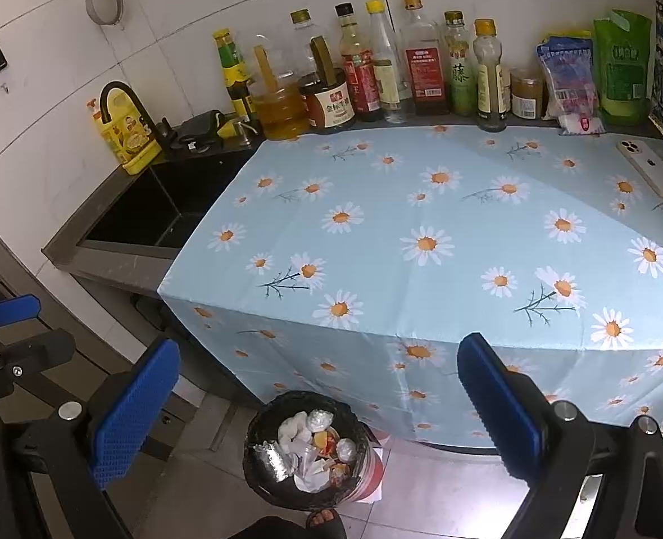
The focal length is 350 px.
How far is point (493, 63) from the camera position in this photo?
0.436 m

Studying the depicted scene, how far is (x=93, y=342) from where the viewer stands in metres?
0.826

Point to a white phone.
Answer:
(648, 168)

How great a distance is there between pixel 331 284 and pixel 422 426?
361 mm

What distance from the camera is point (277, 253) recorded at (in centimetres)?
46.7

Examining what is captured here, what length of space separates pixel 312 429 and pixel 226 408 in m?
0.709

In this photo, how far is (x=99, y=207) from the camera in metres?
0.767

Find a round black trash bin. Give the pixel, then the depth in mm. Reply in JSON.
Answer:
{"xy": [305, 451], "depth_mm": 632}

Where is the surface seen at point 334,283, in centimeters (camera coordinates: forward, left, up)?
(40.8, -0.4, -1.7)

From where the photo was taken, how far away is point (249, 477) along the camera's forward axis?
567 millimetres

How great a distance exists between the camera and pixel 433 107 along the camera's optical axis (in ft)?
1.959

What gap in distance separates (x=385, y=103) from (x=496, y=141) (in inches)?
8.77

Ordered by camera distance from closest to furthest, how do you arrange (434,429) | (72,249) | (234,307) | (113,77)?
(234,307) → (434,429) → (72,249) → (113,77)

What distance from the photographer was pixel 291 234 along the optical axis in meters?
0.486

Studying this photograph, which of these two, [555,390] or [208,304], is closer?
[555,390]

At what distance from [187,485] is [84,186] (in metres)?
1.107

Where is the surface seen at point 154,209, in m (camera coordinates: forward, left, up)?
(0.896, 0.511, 0.168)

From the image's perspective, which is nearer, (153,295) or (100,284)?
(153,295)

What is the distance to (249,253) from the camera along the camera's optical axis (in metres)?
0.483
